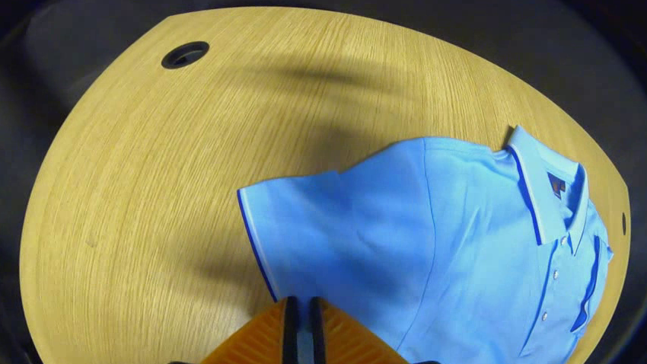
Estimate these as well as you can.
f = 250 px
**So how far away from us is the wooden table near column 143, row 181 in this picture?
A. 27 cm
B. 15 cm**
B. 15 cm

**How far does the point at column 173, row 59 lie from the point of view of this shot?
A. 35 cm
B. 20 cm
C. 11 cm**
B. 20 cm

**How far does the camera sit from the point at column 285, row 83?
A. 31 cm
B. 18 cm
C. 52 cm**
B. 18 cm

**the point at column 475, row 325 vs the point at column 135, row 61, which is further away
A. the point at column 135, row 61
B. the point at column 475, row 325**
A. the point at column 135, row 61

**Need depth of the point at column 195, row 94 from the camera.
A. 8 cm
B. 2 cm
C. 18 cm
D. 4 cm**
C. 18 cm

**Find out if the point at column 329, row 104 is farther than 42 cm from the camera
A. Yes
B. No**
B. No

**Please report the distance between the lens and the point at column 440, row 59.
A. 21 cm
B. 10 cm
C. 4 cm
D. 47 cm**
A. 21 cm

